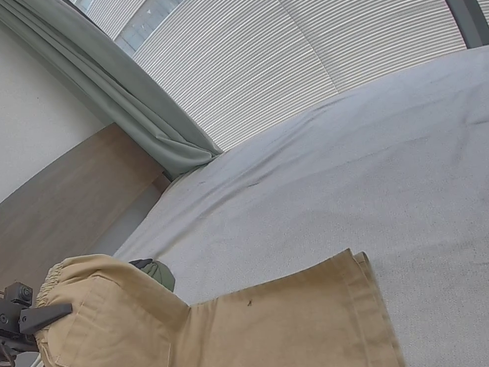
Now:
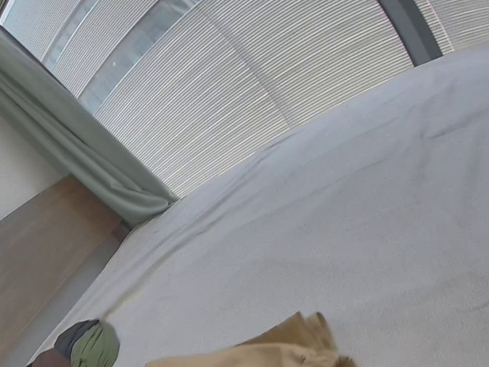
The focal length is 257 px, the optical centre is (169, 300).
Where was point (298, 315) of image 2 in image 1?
[348, 251]
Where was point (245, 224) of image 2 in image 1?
[297, 180]
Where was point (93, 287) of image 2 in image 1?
[137, 232]
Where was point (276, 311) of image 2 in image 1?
[327, 252]
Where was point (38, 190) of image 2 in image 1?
[82, 138]
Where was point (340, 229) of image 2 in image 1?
[384, 191]
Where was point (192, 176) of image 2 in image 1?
[233, 128]
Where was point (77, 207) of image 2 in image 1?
[120, 155]
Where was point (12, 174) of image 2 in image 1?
[56, 122]
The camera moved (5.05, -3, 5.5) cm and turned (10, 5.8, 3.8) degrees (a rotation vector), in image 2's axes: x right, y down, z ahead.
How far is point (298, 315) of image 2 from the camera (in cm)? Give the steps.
Match in image 1: (348, 251)
Lens distortion: too large to triangulate
Depth by eye ≈ 19.2 cm
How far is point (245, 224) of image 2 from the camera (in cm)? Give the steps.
Match in image 1: (297, 180)
Lens distortion: too large to triangulate
Depth by eye ≈ 45.9 cm
